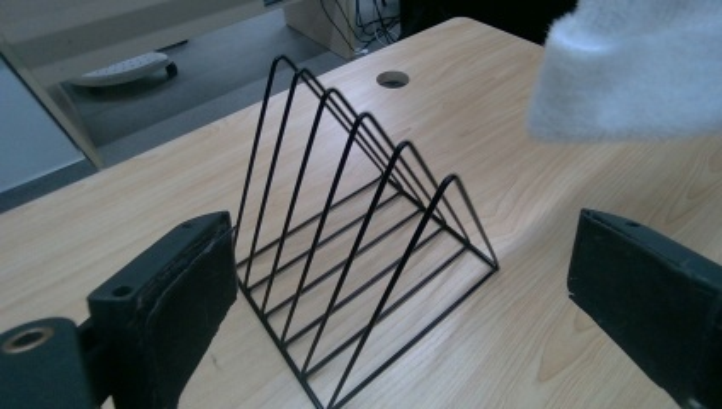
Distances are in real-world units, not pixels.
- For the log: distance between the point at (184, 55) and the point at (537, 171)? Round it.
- The distance is about 1.91m.
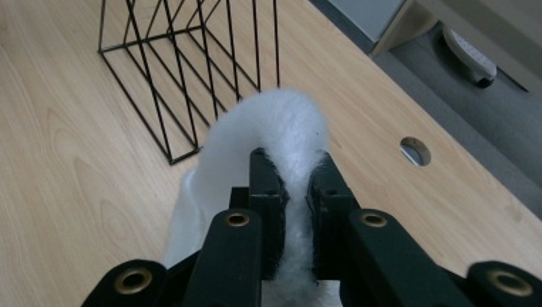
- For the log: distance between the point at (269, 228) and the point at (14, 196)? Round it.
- The distance is about 0.30m.
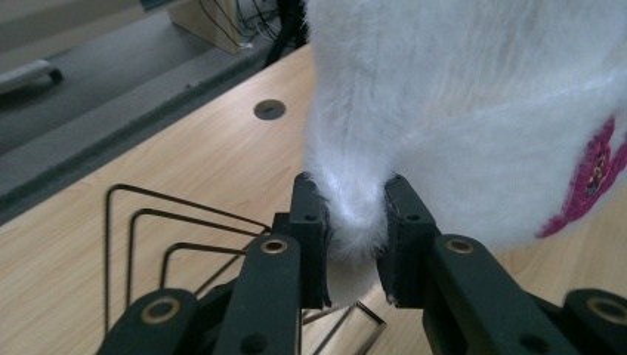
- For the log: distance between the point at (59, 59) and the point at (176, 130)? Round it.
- The distance is about 1.65m.
